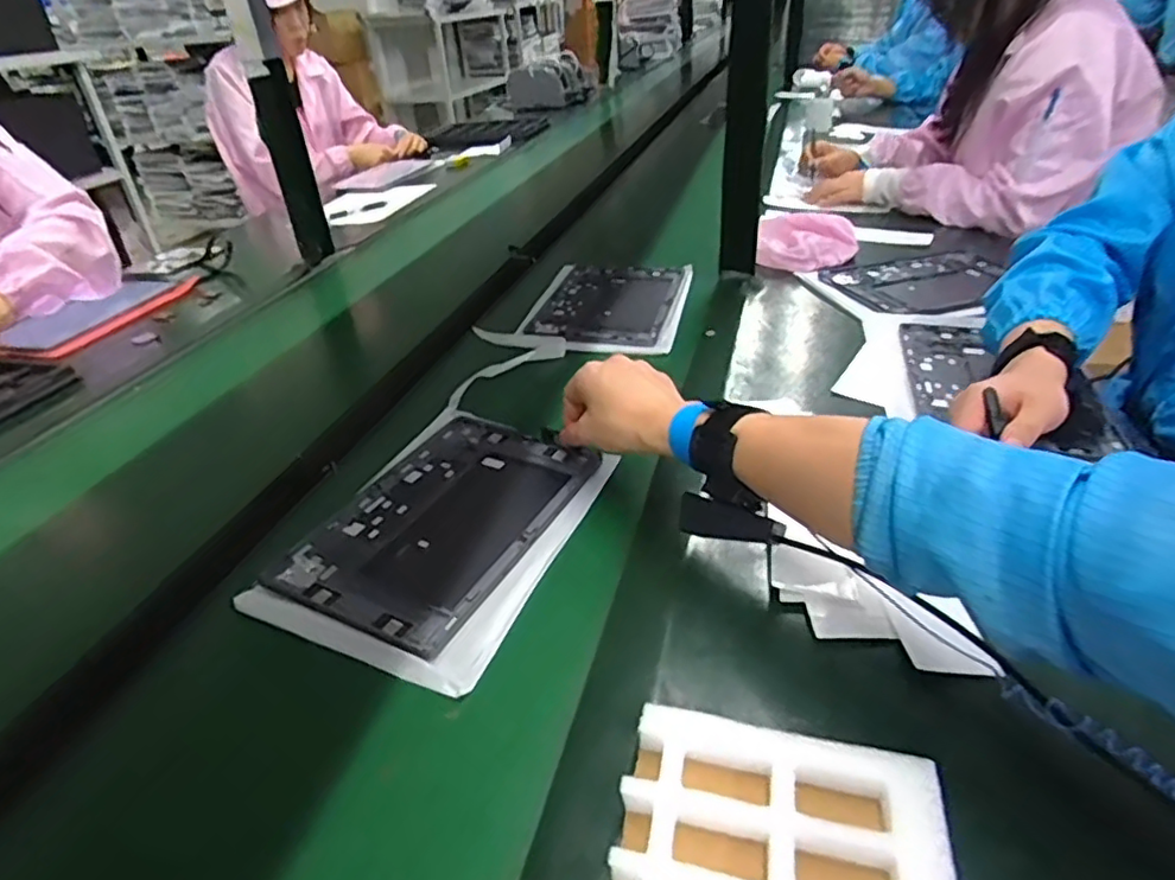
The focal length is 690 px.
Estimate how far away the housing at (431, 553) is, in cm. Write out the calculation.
Endpoints: (260, 583), (601, 458)
Real size: about 30.2 cm
Apparent size = sqrt((601 - 260)^2 + (583 - 458)^2) = 363 px
Distance from the camera = focal length * real size / apparent size = 690 * 30.2 / 363 = 57.4 cm
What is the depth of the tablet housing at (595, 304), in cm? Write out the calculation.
Endpoints: (528, 312), (682, 313)
Real size: about 21.0 cm
Apparent size = sqrt((682 - 528)^2 + (313 - 312)^2) = 154 px
Distance from the camera = focal length * real size / apparent size = 690 * 21.0 / 154 = 94.1 cm
